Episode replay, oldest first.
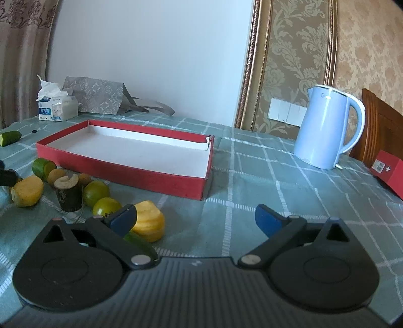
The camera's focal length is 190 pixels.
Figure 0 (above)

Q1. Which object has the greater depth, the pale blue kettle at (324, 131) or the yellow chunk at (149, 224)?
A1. The pale blue kettle

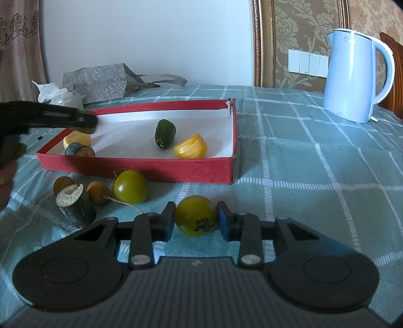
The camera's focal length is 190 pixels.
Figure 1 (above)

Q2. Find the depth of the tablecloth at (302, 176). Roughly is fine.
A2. Roughly 20 cm

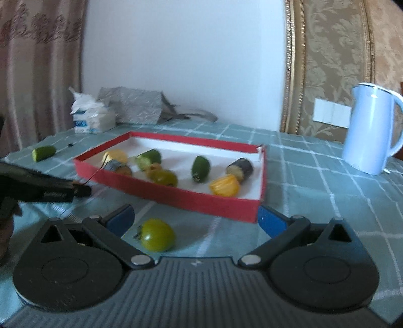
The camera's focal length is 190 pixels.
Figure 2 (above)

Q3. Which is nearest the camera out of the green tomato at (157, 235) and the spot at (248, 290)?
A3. The spot at (248, 290)

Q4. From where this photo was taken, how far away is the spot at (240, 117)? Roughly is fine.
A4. Roughly 81 cm

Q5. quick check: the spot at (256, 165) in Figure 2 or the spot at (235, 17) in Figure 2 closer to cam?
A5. The spot at (256, 165) in Figure 2

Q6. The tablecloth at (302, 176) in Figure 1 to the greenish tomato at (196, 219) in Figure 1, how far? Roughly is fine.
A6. Roughly 15 cm

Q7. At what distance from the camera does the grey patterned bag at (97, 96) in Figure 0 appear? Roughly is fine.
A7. Roughly 58 cm

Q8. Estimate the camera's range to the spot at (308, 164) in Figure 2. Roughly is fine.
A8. Roughly 38 cm

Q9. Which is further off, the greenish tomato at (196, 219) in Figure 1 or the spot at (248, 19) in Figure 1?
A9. The spot at (248, 19) in Figure 1

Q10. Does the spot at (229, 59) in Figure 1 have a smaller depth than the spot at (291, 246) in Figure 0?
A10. No

